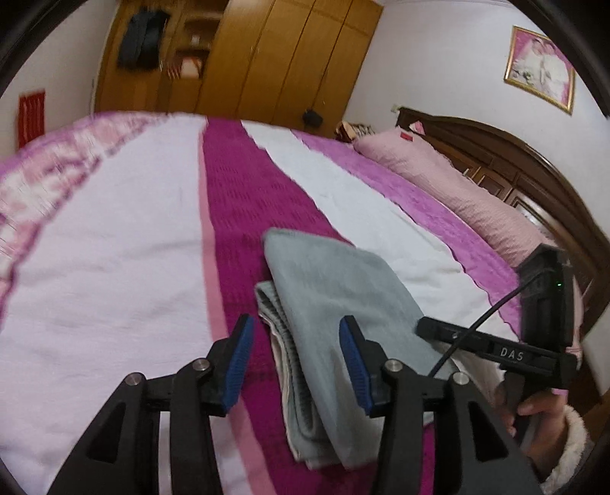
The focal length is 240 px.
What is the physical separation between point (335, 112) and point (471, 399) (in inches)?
114.56

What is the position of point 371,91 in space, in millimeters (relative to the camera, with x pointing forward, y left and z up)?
(1910, -822, 1789)

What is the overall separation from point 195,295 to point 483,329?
38.6cm

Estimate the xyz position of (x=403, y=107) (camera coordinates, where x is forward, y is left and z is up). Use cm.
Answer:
(153.9, -94.5, 132.5)

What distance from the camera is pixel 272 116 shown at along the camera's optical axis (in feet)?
7.064

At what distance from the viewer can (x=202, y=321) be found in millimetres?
158

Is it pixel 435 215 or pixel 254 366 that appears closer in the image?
pixel 254 366

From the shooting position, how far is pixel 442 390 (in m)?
0.063

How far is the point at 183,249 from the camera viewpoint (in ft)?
0.681

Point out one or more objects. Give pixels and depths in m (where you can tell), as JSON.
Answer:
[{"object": "pink pillow", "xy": [439, 171], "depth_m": 0.901}, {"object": "grey pants", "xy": [336, 305], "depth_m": 0.171}, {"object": "dark wooden headboard", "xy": [534, 171]}, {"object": "striped bedspread", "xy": [114, 267], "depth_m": 0.160}]

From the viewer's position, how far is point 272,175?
447 millimetres

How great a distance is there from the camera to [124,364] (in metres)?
0.108

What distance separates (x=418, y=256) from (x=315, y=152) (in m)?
0.609

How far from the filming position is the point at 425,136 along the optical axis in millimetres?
1371

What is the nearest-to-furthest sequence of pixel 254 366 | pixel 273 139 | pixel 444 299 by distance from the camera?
1. pixel 254 366
2. pixel 444 299
3. pixel 273 139

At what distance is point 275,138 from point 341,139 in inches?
44.45

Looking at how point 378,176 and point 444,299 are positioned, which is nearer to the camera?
point 444,299

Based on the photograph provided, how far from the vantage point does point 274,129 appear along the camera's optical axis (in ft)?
3.490
